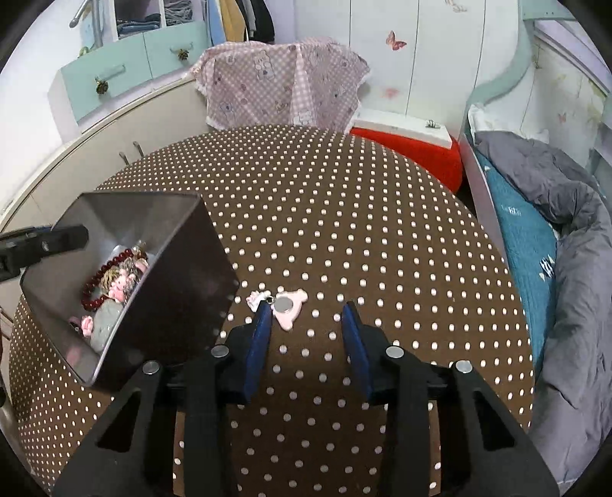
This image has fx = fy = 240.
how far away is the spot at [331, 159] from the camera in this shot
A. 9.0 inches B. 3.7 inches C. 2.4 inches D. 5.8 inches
A.
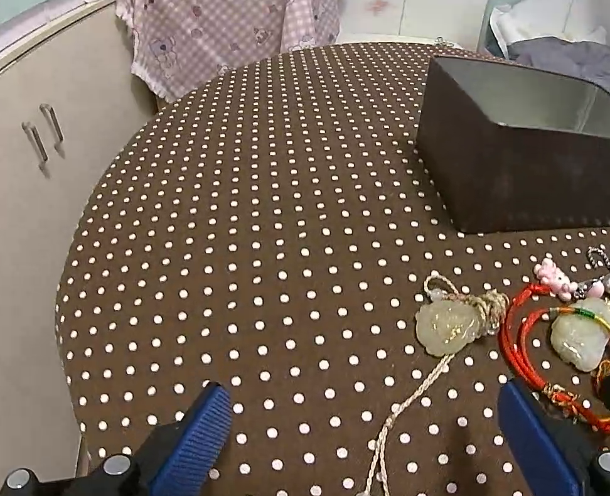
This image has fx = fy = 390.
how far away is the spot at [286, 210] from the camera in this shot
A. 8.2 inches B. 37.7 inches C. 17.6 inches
A.
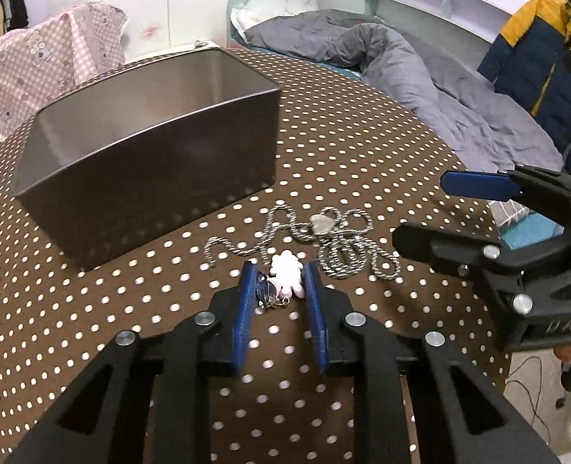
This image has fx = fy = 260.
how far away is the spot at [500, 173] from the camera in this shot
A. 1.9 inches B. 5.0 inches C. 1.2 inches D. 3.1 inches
B.
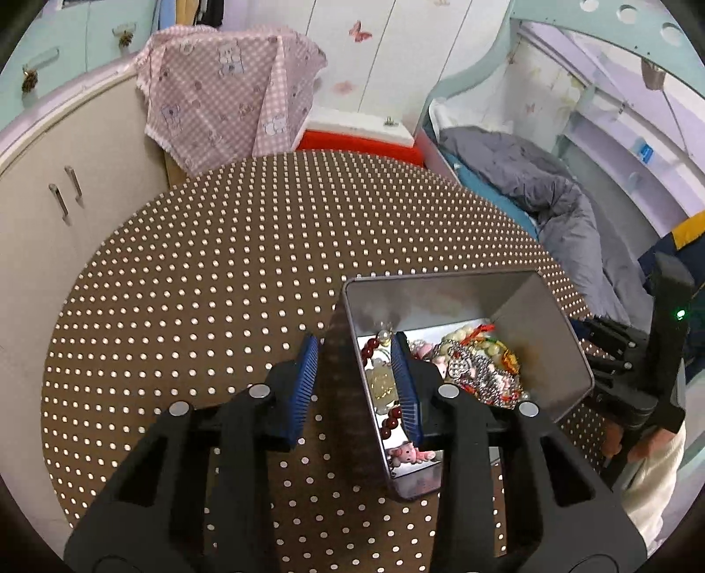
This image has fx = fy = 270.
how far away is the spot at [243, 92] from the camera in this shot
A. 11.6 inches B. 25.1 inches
B.
